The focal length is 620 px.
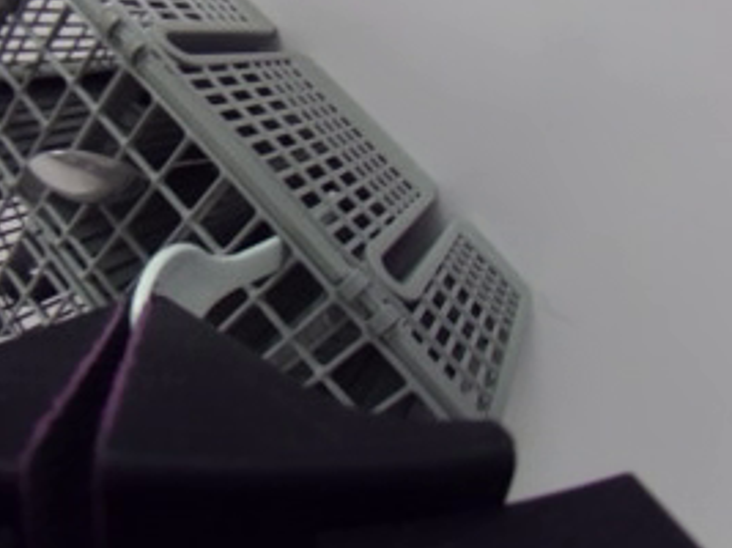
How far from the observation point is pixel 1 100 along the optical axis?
0.184 meters

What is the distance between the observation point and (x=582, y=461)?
28.3 cm

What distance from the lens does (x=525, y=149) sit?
0.812ft

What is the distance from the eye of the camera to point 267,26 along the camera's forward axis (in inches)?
10.00

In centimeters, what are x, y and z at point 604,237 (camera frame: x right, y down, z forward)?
(10.1, -1.1, 24.8)

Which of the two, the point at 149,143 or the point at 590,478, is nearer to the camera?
the point at 149,143

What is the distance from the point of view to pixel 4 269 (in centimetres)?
20.1

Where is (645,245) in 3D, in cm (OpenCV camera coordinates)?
(11.9, -0.6, 24.4)

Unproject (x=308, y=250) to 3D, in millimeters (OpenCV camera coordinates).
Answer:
(-15, -6, 158)

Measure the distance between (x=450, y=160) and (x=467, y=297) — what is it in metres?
0.069

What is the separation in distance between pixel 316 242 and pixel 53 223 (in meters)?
0.094

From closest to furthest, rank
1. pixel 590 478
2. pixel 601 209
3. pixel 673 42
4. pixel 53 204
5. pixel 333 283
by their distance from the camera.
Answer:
pixel 333 283, pixel 53 204, pixel 673 42, pixel 601 209, pixel 590 478

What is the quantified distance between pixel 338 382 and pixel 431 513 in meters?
0.121

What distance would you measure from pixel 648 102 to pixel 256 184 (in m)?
0.164

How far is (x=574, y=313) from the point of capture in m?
0.263

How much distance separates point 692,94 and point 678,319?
0.091m

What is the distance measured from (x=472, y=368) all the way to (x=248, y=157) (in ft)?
0.308

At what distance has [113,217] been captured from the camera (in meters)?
0.173

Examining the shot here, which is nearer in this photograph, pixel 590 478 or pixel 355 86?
pixel 355 86

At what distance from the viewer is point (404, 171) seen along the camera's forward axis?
249 millimetres

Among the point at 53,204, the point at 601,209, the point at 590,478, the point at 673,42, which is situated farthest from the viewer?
the point at 590,478

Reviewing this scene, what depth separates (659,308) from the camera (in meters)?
0.250
